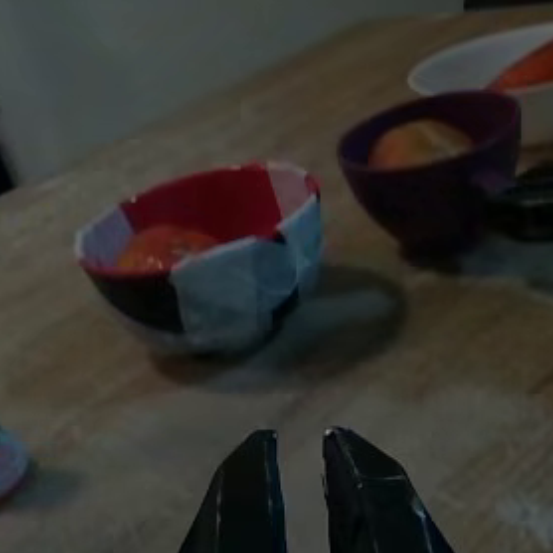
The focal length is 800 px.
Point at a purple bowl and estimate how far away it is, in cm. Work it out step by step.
Pixel: (428, 207)
Edge pixels: (356, 197), (518, 157)
Apparent size = √((518 - 356)² + (197 - 157)²) = 167 px
Physical size ≈ 8.5 cm
Distance from the camera = focal length · physical size / apparent size = 800 · 8.5 / 167 = 40.7 cm
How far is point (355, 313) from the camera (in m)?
0.422
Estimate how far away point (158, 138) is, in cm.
83.1
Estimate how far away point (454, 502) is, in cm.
28.9
